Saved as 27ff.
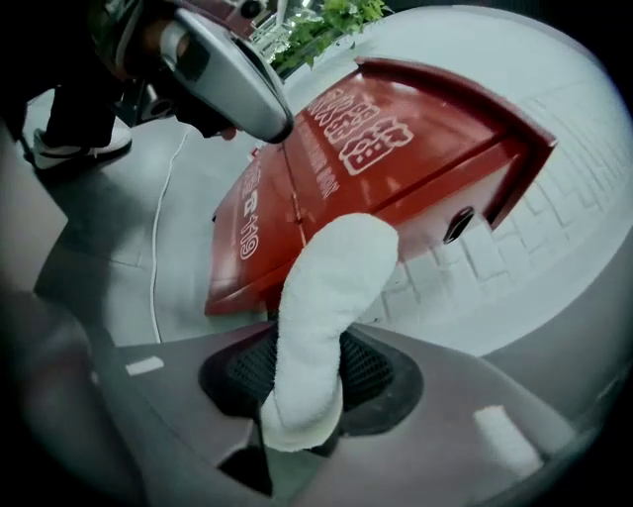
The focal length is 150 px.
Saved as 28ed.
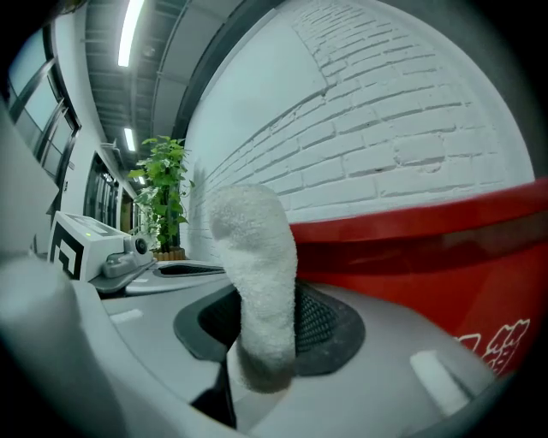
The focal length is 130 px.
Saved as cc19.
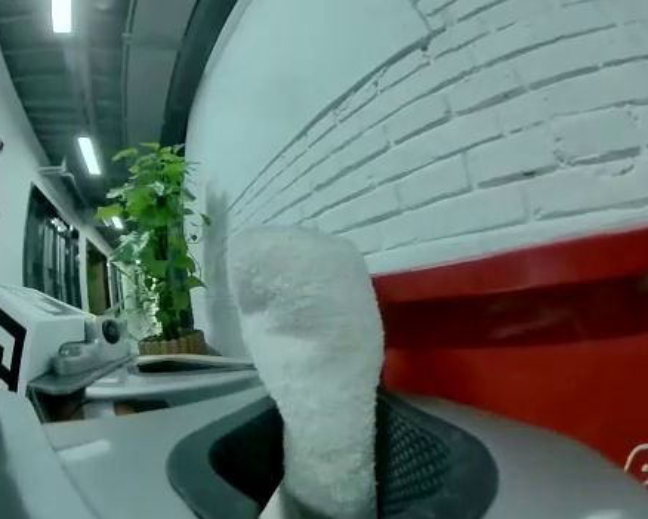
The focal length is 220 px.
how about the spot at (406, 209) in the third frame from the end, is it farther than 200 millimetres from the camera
no
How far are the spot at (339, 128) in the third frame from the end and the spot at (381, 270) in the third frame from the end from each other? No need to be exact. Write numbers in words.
one hundred eighty-two millimetres
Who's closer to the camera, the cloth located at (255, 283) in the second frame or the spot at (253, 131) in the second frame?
the cloth located at (255, 283) in the second frame
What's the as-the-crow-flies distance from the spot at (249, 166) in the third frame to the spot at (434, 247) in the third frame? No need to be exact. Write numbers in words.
eight hundred thirty-two millimetres
